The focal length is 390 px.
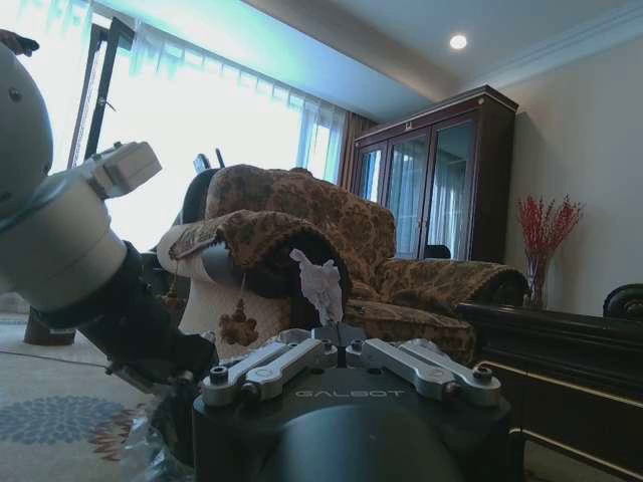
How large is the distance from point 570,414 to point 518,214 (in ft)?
8.59

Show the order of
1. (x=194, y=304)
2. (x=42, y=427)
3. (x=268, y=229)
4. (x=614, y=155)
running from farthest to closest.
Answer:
(x=614, y=155) → (x=194, y=304) → (x=42, y=427) → (x=268, y=229)

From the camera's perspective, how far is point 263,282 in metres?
0.96

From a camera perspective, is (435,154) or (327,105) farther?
(327,105)

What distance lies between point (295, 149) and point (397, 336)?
3074 millimetres

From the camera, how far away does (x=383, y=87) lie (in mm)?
3499

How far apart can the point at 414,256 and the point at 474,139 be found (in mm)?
987

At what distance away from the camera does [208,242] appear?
1.06 m

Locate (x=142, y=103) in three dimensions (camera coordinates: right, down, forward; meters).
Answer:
(-1.398, -1.127, 3.138)

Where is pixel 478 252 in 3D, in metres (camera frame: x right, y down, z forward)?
(1.149, 0.061, 2.772)

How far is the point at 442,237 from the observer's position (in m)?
3.01

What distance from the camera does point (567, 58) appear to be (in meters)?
2.79

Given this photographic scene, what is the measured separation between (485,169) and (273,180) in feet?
6.04

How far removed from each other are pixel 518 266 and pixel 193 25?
303.0 centimetres

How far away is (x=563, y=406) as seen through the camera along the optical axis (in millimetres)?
589

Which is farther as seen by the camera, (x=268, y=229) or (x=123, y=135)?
(x=123, y=135)

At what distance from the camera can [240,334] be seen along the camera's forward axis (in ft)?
2.88

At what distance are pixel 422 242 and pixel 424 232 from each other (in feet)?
0.27

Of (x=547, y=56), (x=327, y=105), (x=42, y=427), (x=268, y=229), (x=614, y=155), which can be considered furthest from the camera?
(x=327, y=105)

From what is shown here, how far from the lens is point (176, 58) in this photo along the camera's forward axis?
3.27m

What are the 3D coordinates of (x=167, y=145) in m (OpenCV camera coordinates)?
(-1.227, -0.816, 3.228)

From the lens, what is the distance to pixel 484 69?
3358mm

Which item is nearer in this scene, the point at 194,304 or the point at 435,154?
the point at 194,304
